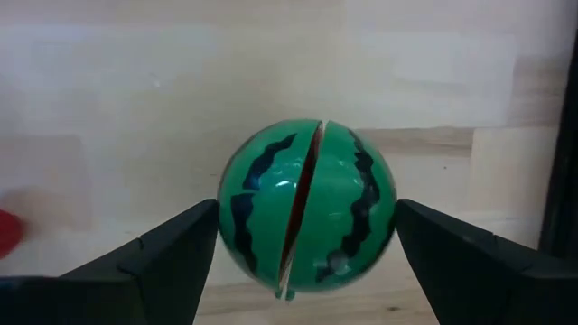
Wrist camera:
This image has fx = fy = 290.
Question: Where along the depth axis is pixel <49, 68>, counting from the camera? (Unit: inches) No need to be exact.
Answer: 5 inches

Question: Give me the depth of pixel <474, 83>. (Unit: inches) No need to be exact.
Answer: 5 inches

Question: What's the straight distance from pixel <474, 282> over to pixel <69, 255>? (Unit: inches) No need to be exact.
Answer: 6 inches

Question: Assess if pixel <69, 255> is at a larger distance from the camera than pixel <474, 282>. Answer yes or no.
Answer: Yes

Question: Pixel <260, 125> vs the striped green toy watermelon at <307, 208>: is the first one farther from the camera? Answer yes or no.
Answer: Yes

